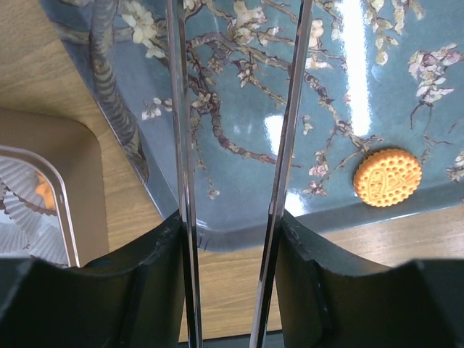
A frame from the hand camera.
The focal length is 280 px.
If I draw an arrow from the gripper to the orange cookie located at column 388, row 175, does it point left or right?
=> right
Would a gripper entering from the right border of the photo reach the orange cookie sooner than one entering from the left border?
=> yes
